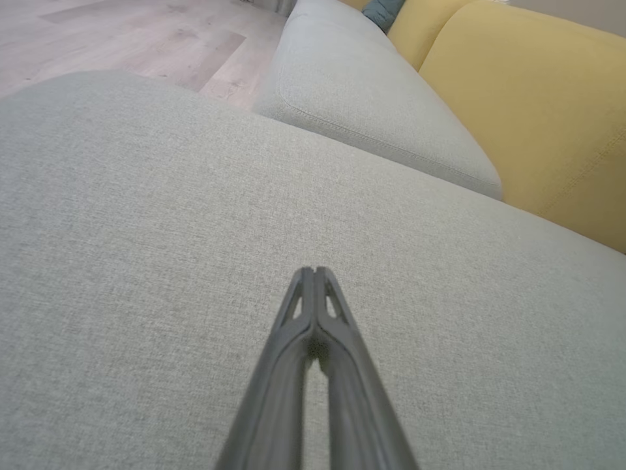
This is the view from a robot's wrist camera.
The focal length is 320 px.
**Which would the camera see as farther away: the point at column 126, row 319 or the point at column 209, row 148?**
the point at column 209, row 148

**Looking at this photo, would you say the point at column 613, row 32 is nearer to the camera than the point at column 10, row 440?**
no

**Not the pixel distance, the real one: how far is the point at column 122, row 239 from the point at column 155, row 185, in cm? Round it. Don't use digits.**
six centimetres

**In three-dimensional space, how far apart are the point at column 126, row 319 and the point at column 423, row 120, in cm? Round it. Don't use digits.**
seventy-one centimetres

